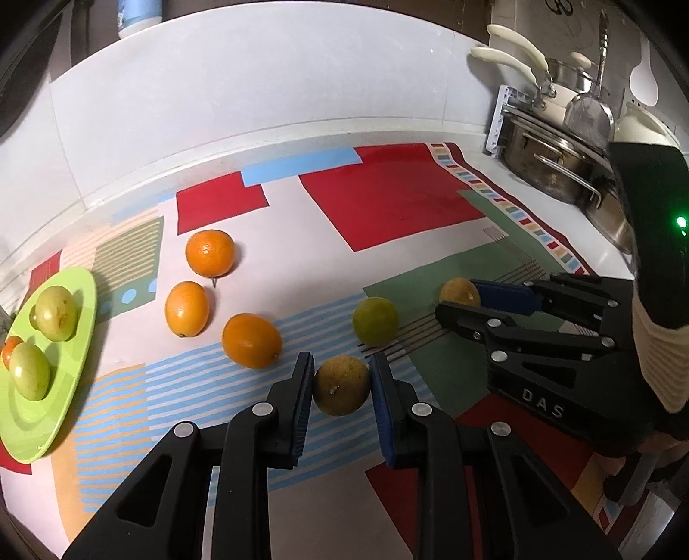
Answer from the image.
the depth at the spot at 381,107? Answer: 322 mm
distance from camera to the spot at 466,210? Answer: 269 mm
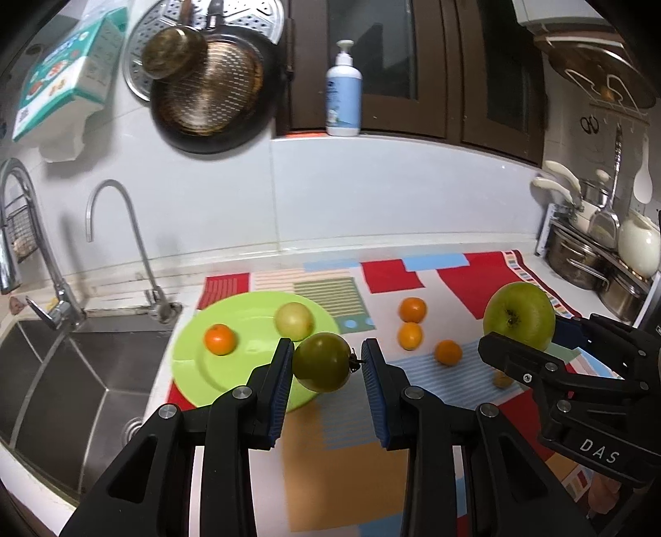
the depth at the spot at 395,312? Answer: 374 mm
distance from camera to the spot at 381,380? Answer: 84 mm
